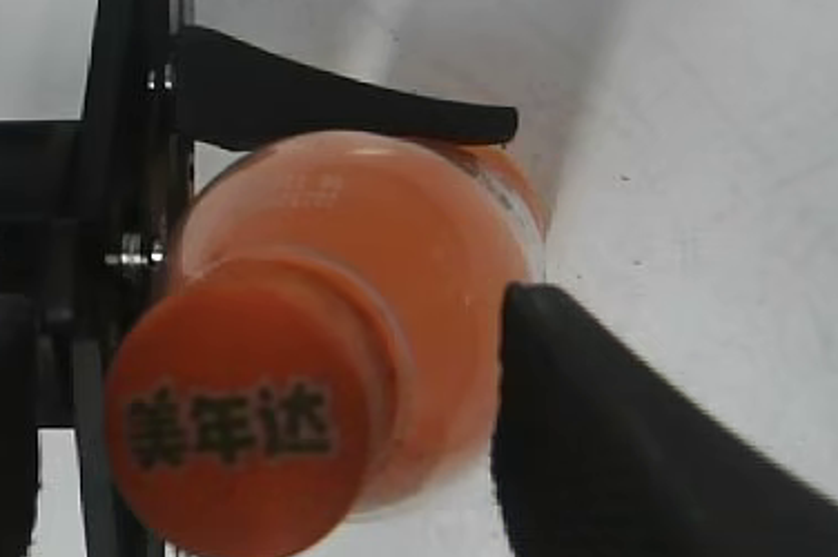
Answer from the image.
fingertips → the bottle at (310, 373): 1.1 centimetres.
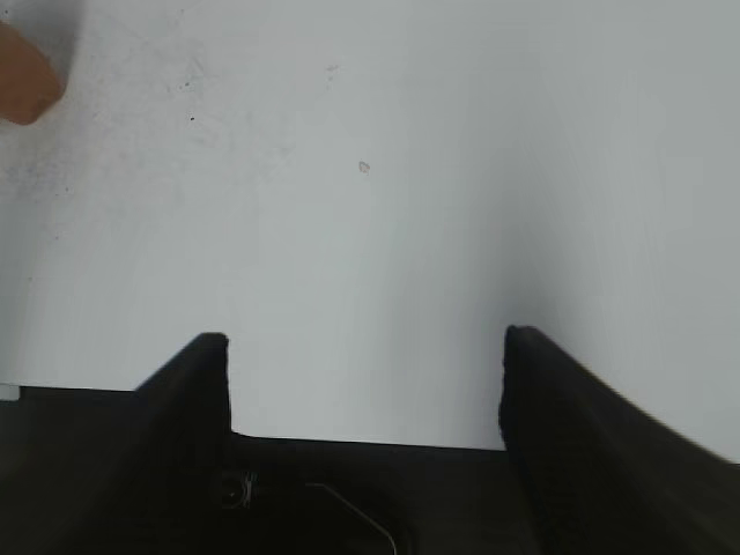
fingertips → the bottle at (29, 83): 40.1 centimetres.
